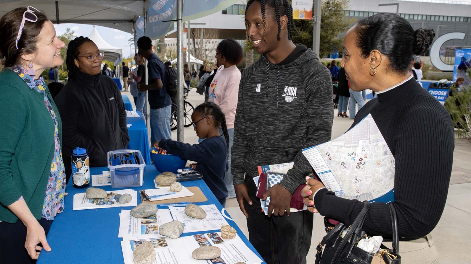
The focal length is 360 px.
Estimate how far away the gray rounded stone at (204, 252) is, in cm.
136.9
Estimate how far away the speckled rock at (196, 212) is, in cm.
175.4
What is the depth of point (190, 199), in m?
2.021
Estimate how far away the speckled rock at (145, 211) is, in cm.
176.3
